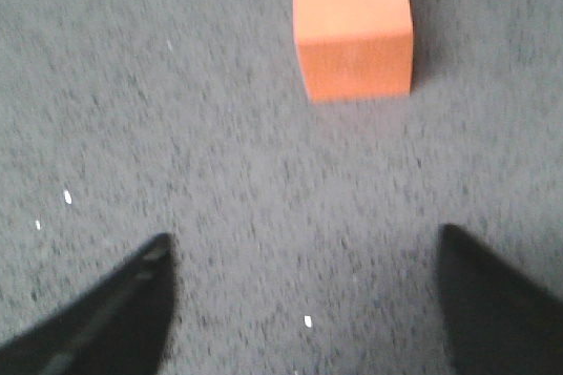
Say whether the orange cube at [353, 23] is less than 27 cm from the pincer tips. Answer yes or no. yes
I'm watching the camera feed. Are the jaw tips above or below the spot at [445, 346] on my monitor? above
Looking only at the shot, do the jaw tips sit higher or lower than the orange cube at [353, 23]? lower
